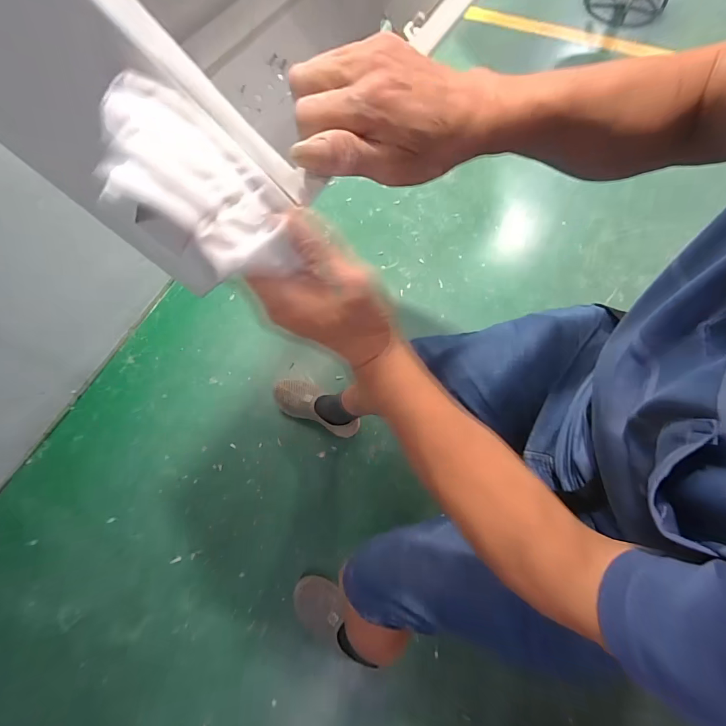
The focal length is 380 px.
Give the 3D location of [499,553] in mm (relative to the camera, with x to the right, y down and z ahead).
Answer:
(91, 128, 252)

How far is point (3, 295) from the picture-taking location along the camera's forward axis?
799 mm

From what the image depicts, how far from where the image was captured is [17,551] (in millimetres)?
936

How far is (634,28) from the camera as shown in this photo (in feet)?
5.743

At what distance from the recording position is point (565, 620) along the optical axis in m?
0.241

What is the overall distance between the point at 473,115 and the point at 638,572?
0.929ft

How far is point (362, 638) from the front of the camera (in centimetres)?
61.4

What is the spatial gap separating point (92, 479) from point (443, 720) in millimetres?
1024

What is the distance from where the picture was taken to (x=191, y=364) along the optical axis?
1.111 meters

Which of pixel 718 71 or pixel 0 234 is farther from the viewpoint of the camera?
pixel 0 234

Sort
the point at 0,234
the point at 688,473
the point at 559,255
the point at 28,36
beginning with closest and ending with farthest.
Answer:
the point at 688,473
the point at 28,36
the point at 0,234
the point at 559,255

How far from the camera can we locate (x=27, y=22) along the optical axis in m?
0.321

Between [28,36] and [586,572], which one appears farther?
[28,36]

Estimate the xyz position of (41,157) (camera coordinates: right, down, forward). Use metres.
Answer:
(-0.331, -0.212, 0.388)

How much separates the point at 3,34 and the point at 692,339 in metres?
0.592

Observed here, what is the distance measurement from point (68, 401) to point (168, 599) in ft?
2.007

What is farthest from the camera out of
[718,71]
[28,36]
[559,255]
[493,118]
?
[559,255]

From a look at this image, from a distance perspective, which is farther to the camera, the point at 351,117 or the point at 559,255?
the point at 559,255

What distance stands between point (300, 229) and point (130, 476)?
1.058m

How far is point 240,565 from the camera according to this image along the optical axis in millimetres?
908

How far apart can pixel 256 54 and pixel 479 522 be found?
646 mm

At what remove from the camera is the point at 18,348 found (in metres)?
0.857

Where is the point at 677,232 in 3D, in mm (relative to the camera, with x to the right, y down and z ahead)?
(1056, -437, 1265)
